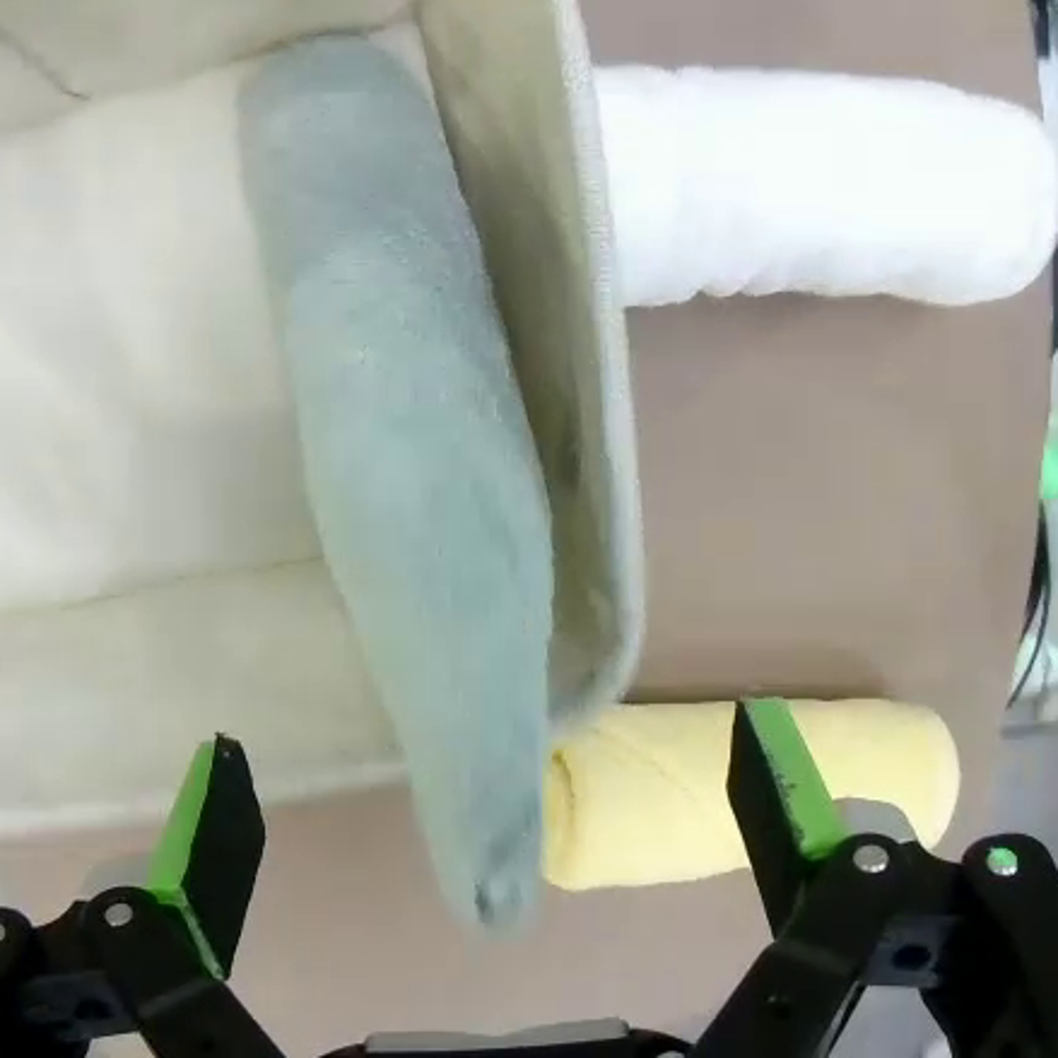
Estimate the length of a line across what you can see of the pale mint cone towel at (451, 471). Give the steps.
Real size ≈ 5.8 cm
Edge pixels: (313, 508), (536, 449)
Apparent size = √((536 − 313)² + (508 − 449)²) = 231 px
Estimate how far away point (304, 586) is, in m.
0.330
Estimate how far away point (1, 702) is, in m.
0.277
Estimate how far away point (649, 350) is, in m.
0.339
